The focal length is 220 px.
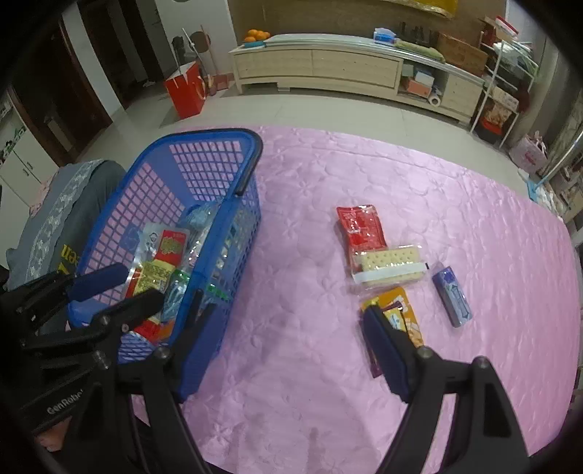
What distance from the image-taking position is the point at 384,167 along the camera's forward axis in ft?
1.126

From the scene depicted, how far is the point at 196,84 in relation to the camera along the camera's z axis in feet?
3.915

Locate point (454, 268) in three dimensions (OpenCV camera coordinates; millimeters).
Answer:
(231, 30, 255)

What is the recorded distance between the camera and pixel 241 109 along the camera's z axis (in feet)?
4.118

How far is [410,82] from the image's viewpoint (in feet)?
3.223

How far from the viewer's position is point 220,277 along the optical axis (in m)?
0.195

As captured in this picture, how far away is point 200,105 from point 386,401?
1.861m

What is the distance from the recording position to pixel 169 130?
1280 mm

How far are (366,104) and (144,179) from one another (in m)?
1.418

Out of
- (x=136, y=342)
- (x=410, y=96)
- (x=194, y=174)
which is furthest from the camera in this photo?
(x=410, y=96)

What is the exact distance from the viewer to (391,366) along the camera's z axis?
7.6 cm

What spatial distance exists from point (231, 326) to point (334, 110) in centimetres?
132.8

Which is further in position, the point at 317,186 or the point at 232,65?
the point at 232,65

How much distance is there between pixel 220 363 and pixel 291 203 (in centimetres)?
23.8

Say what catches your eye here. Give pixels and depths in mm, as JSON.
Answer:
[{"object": "cracker pack", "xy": [390, 264], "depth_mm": 252}, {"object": "blue basket", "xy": [204, 136], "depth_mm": 227}, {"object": "yellow-orange pack", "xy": [397, 314], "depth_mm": 228}, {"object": "red pack", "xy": [359, 227], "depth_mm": 282}, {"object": "small blue pack", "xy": [452, 295], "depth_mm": 223}, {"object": "pink tablecloth", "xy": [364, 163], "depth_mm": 350}]

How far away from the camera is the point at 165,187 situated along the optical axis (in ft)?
0.932

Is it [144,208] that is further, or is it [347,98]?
[347,98]

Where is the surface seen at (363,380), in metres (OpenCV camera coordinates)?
(0.080, 0.149, 0.211)
